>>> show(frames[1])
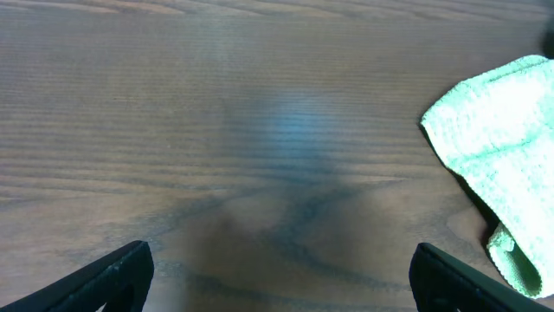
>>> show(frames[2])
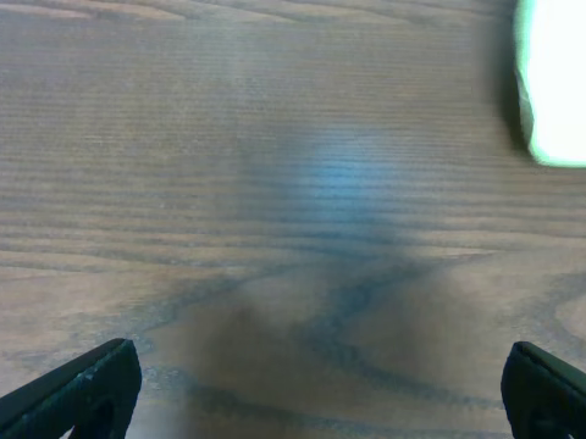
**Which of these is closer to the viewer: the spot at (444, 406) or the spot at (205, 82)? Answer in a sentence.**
The spot at (444, 406) is closer.

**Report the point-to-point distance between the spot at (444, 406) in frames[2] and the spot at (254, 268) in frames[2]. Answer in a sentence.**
That's roughly 10.8 centimetres.

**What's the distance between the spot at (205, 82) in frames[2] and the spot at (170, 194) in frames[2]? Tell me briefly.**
8.2 centimetres

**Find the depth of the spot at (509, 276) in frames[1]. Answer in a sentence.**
That's 18.5 centimetres.

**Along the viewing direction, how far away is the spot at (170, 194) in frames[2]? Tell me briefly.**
About 21.5 centimetres.

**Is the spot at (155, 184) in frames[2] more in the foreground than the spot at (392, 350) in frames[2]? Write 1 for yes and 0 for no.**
0

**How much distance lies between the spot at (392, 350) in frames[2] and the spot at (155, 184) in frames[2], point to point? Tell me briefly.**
Somewhere around 14.8 centimetres.

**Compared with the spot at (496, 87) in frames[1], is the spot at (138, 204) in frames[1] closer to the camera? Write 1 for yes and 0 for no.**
1

